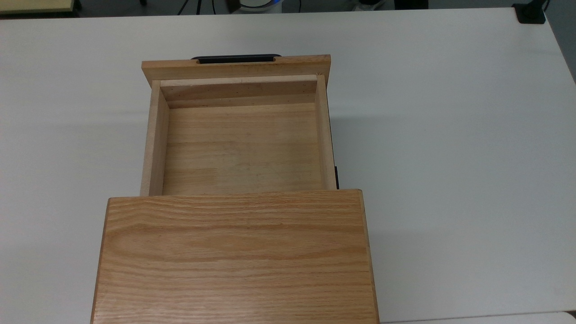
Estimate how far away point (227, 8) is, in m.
0.585
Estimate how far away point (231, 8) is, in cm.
58.5
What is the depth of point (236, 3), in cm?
58.0
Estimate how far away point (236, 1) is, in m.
0.575
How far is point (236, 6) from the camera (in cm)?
58.0
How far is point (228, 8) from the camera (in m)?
0.584
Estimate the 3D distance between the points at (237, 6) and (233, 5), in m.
0.008
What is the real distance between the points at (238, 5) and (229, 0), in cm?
1.5
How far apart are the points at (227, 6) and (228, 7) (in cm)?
0.2
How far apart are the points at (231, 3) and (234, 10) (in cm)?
1.5
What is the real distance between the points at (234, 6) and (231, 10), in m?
0.011
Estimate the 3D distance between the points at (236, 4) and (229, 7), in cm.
1.0
